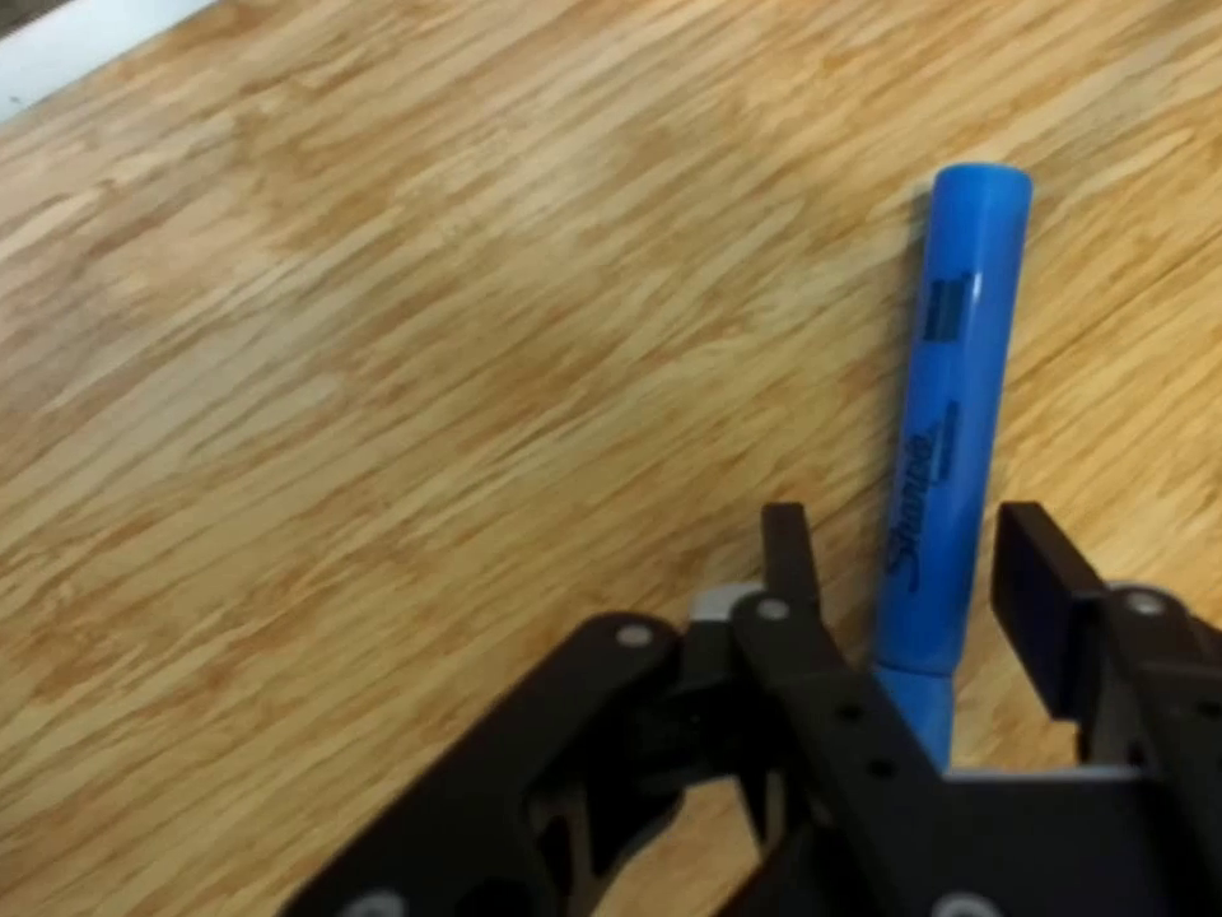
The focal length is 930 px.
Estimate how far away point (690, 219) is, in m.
0.17
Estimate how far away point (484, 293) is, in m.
0.17
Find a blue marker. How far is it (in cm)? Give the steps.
Pixel: (979, 192)
Edge pixels: (898, 456), (987, 469)
Apparent size = sqrt((987 - 898)^2 + (469 - 456)^2) = 90 px
Actual size: about 1.6 cm
Distance from the camera = focal length * actual size / apparent size = 930 * 1.6 / 90 = 16.5 cm
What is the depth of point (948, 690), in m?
0.17
